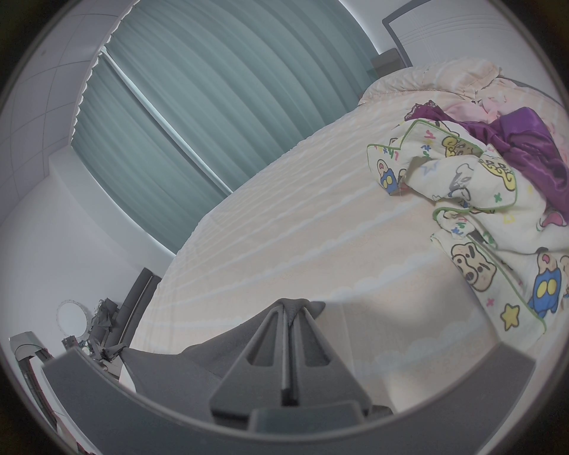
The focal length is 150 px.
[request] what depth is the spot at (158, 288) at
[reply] The spot at (158, 288) sits about 2.3 ft away.
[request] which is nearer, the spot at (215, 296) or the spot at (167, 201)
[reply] The spot at (215, 296) is the nearer one.
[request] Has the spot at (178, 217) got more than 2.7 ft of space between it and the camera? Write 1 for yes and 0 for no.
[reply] 1
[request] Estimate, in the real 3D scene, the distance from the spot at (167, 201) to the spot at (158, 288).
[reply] Looks like 4.2 ft.
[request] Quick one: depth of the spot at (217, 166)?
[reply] 4.5 ft.
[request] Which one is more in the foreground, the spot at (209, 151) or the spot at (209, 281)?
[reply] That would be the spot at (209, 281).
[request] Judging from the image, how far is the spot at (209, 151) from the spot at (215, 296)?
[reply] Approximately 4.6 ft.
